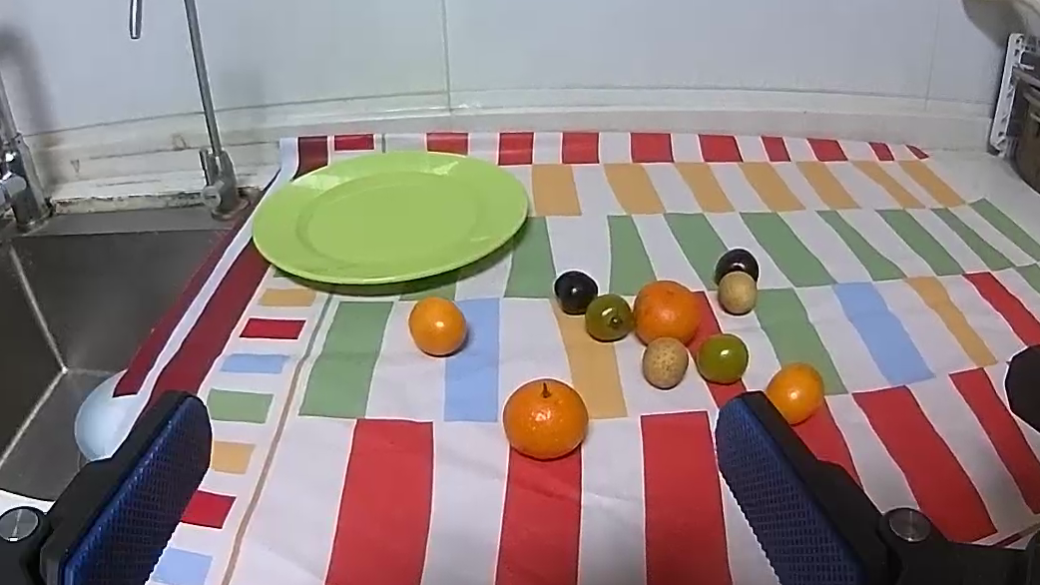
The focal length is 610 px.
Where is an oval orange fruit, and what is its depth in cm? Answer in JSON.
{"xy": [667, 310], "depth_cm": 33.2}
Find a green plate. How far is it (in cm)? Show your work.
Position in the image: (389, 216)
Edges: (254, 237), (526, 198)
Size in pixels = sqrt((526 - 254)^2 + (237 - 198)^2) = 275 px
True size: about 21.8 cm
Depth = focal length * true size / size in pixels = 610 * 21.8 / 275 = 48.4 cm
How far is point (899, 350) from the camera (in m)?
0.313
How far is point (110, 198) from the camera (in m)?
0.607
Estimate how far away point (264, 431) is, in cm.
30.2
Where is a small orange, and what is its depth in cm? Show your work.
Position in the image: (545, 414)
Edges: (505, 433), (584, 406)
Size in pixels = sqrt((584 - 505)^2 + (433 - 406)^2) = 83 px
True size: about 3.9 cm
Depth = focal length * true size / size in pixels = 610 * 3.9 / 83 = 28.7 cm
